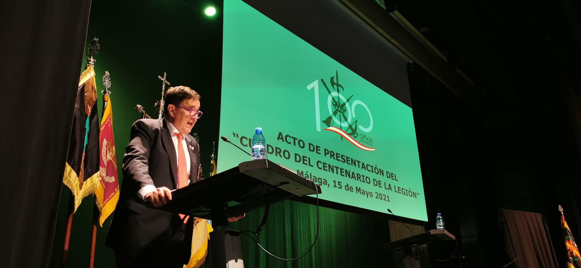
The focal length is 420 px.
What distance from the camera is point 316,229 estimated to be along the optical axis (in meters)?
4.04

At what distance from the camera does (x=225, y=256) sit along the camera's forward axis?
1.35m

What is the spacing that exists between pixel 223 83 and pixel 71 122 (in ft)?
7.01

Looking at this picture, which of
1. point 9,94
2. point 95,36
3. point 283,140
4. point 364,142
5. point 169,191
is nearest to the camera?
point 9,94

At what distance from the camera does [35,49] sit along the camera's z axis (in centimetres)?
67

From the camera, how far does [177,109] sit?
2.19 m

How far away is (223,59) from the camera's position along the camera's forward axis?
2896mm

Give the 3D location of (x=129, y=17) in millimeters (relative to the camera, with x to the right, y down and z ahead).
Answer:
(-1094, -789, 2820)

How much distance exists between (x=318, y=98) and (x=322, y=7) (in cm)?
131

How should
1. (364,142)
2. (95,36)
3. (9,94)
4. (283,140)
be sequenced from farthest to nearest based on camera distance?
(364,142) > (283,140) > (95,36) > (9,94)

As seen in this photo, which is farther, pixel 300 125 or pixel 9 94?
pixel 300 125

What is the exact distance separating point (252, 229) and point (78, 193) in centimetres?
165

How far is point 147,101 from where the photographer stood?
2.76 m

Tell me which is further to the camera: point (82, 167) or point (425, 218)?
point (425, 218)

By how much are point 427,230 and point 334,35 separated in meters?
2.58

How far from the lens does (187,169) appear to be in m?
2.02

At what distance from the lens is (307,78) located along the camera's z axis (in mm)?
3658

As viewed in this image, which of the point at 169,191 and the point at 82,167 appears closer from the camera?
the point at 169,191

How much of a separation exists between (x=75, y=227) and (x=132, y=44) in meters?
1.23

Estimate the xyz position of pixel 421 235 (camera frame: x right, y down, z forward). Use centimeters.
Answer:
(100, 77, 316)

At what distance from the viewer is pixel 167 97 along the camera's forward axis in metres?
2.22

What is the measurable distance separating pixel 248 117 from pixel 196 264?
103 centimetres

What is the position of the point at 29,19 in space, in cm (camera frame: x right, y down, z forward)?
(-42, -18, 67)
